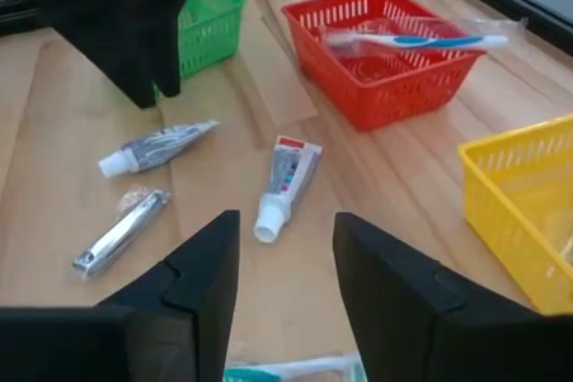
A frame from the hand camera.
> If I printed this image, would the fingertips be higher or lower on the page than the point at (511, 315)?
Higher.
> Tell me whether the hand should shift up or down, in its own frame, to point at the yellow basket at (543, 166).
Down.
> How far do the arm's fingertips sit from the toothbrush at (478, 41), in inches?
10.7 inches.
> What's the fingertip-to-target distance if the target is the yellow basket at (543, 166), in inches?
9.2 inches.
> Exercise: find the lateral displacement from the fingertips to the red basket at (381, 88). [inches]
3.2 inches to the right.
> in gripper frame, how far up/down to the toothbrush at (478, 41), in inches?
1.1 inches up.
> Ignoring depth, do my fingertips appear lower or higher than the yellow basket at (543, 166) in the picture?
Lower.
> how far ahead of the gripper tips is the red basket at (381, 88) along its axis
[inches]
8.0 inches.
